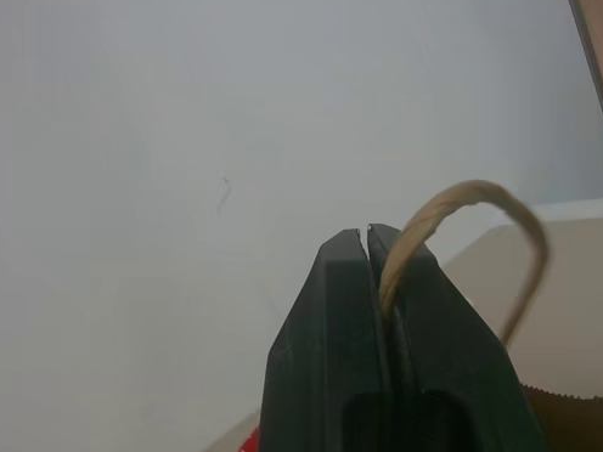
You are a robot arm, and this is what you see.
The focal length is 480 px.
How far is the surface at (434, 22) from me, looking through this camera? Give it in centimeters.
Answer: It's 84.7 cm away.
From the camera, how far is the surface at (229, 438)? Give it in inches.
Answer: 21.6 in.
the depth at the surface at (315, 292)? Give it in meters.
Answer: The surface at (315, 292) sits about 0.069 m away.
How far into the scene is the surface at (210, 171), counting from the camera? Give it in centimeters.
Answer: It's roughly 61.2 cm from the lens.
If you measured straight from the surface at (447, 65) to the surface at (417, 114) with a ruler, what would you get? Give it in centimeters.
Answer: My estimate is 12.9 cm.
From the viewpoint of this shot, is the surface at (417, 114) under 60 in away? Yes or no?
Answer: Yes.
